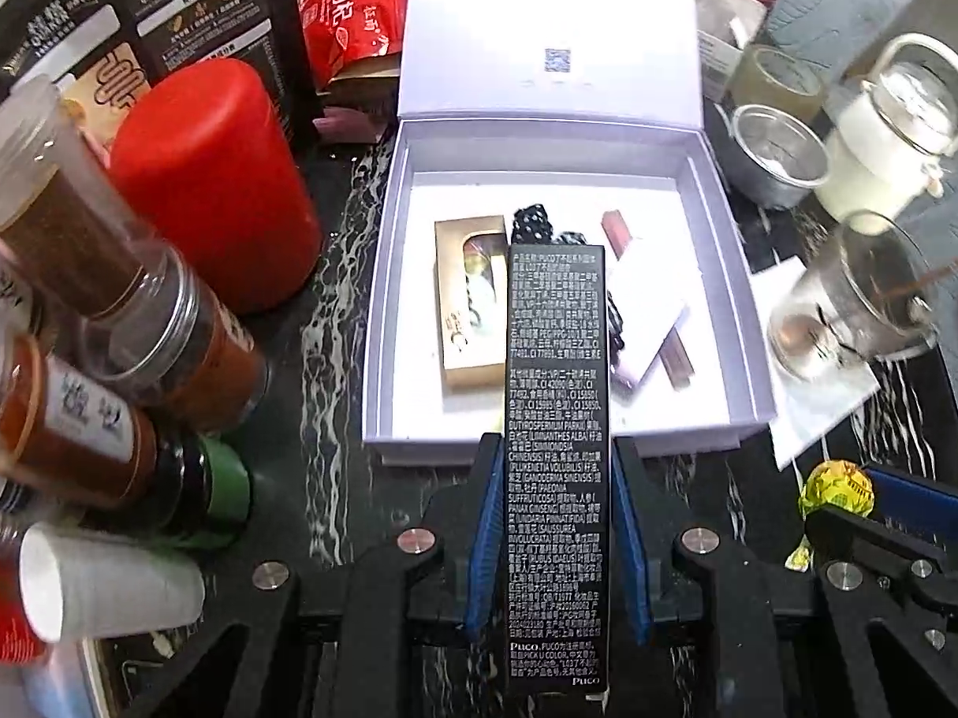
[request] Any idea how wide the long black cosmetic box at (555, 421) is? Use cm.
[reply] I'd estimate 2.4 cm.
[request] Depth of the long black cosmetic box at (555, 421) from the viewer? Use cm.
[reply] Approximately 11.2 cm.
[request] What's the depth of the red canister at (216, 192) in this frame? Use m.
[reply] That's 0.195 m.
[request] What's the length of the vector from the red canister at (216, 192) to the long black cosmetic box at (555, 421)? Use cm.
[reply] 20.9 cm
